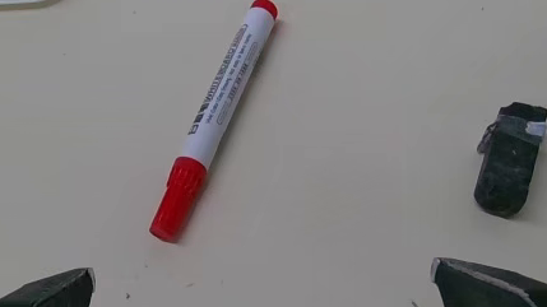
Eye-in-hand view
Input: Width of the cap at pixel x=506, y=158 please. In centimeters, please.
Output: 2.0cm
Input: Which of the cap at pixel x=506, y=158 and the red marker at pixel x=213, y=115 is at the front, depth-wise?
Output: the cap
